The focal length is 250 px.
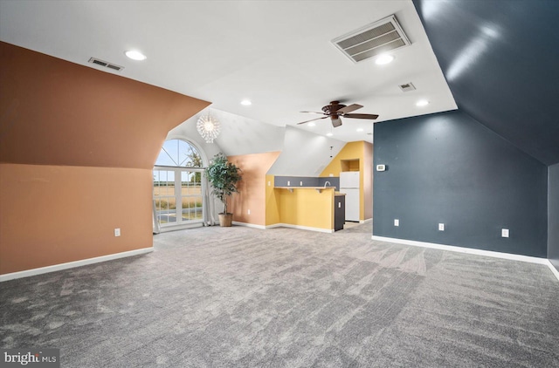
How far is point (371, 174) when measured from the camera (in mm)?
8297

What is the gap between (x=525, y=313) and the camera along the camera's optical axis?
234 cm

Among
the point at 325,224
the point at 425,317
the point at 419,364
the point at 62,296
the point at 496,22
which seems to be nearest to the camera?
the point at 496,22

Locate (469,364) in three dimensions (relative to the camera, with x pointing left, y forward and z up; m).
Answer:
(-1.30, 1.68, -1.23)

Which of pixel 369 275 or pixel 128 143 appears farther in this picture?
pixel 128 143

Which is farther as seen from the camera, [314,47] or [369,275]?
[369,275]

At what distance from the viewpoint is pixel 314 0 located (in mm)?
1816

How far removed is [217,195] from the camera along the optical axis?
747 centimetres

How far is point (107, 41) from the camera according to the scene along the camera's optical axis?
7.76ft

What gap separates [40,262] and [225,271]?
8.57 ft

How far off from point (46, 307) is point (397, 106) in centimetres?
549

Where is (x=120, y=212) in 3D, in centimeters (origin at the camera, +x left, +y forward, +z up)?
(274, 423, -49)

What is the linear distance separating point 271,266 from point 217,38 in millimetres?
2980

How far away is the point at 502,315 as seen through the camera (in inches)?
90.8

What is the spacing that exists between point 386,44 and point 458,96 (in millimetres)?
1948

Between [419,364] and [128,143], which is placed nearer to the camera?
[419,364]

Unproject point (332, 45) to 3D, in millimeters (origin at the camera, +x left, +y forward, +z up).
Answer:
(-525, 2441, 1375)

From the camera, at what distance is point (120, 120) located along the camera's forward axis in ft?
12.1

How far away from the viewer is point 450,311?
2377mm

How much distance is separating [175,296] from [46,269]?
2.28 m

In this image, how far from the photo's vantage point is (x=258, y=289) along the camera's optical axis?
2.86 metres

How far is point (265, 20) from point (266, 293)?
2.69m

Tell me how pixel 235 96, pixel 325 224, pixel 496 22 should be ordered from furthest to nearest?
1. pixel 325 224
2. pixel 235 96
3. pixel 496 22
